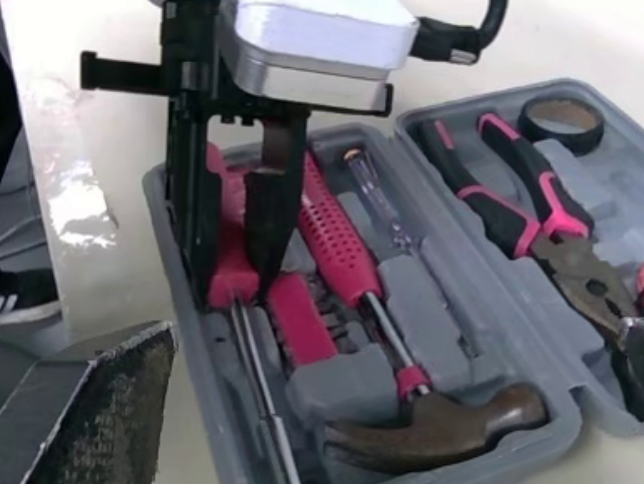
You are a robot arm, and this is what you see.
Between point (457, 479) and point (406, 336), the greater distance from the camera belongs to point (406, 336).
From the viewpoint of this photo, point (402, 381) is 22.4 centimeters away.
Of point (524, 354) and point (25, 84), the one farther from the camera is point (25, 84).
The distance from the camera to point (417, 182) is 29.6 centimeters.
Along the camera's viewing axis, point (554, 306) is 24.6 centimeters out.
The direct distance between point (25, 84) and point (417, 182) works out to 26.1 centimeters.
